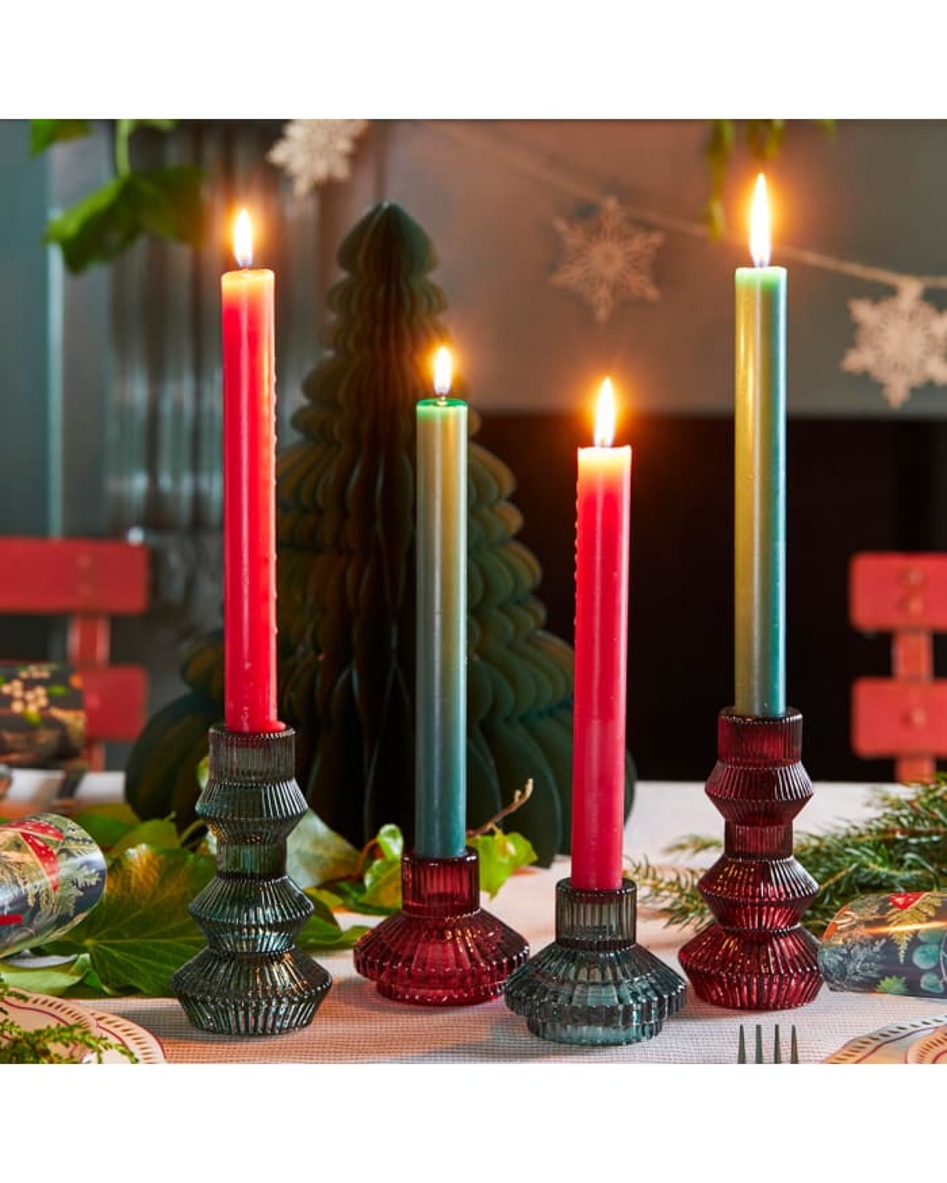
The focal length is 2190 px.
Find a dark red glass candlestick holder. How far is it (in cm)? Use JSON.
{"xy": [756, 874], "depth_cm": 95.2}
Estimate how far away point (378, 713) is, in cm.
118.3
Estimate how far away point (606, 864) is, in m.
0.91
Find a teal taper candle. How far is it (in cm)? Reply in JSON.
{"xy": [758, 476], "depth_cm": 94.2}
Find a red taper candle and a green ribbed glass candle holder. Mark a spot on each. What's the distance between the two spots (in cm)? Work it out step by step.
Red taper candle: at (249, 494), depth ~ 91.9 cm
Green ribbed glass candle holder: at (252, 895), depth ~ 92.3 cm
Difference across the image ~ 16.9 cm
Depth difference = 92.3 - 91.9 = 0.4 cm
Straight-line distance = sqrt(difference across the image**2 + depth difference**2) = sqrt(16.9**2 + 0.4**2) = 16.9 cm
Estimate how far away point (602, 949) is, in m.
0.91
